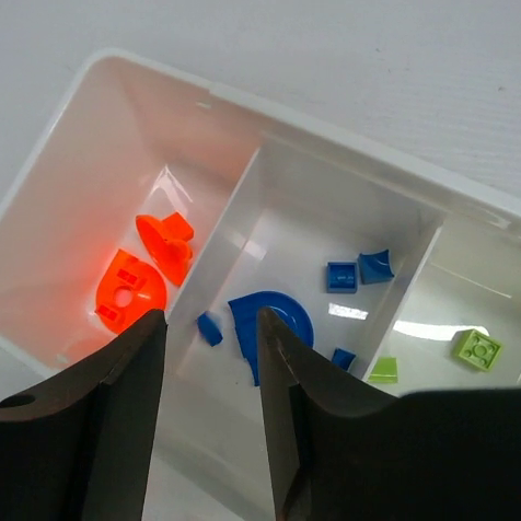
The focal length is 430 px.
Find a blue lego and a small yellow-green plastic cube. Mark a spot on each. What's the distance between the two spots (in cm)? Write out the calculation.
Blue lego: at (374, 266), depth: about 23.4 cm
Small yellow-green plastic cube: at (477, 350), depth: about 21.5 cm
Difference across the image: about 6.2 cm
Depth difference = 23.4 - 21.5 = 1.9 cm
Total distance = sqrt(difference across the image^2 + depth difference^2) = sqrt(6.2^2 + 1.9^2) = 6.5 cm
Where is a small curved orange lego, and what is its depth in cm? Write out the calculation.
Location: (131, 288)
Edge pixels: (112, 331), (149, 265)
Apparent size = sqrt((149 - 112)^2 + (331 - 265)^2) = 76 px
Actual size: about 4.5 cm
Depth = focal length * actual size / apparent size = 430 * 4.5 / 76 = 25.5 cm
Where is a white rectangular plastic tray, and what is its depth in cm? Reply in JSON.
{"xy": [282, 193], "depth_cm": 24.0}
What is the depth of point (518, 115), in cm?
24.7
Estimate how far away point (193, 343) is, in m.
0.25
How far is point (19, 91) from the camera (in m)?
0.32
